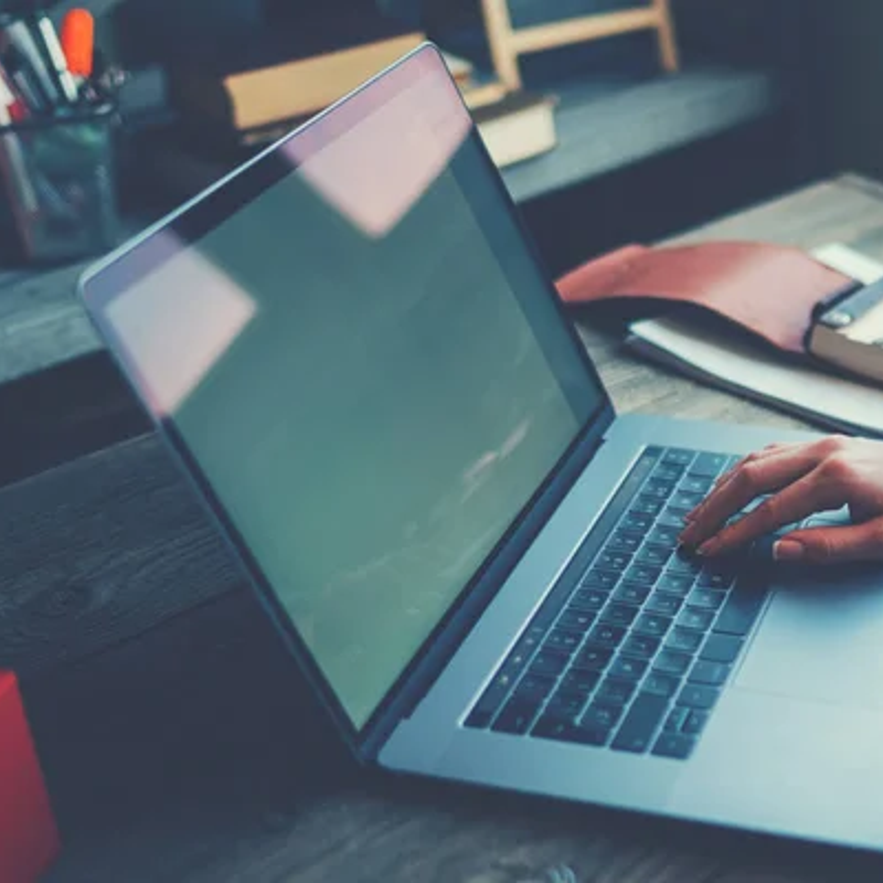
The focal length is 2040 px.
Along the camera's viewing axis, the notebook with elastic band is 122.7 centimetres out.
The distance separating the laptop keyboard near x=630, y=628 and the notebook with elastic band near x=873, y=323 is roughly 32.3 centimetres.
